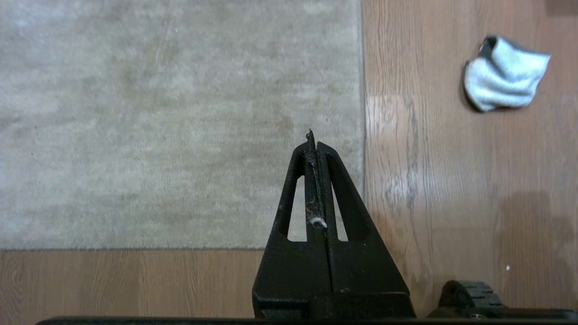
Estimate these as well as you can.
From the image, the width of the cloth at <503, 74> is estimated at 15.3 cm.
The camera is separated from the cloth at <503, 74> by 61.0 cm.
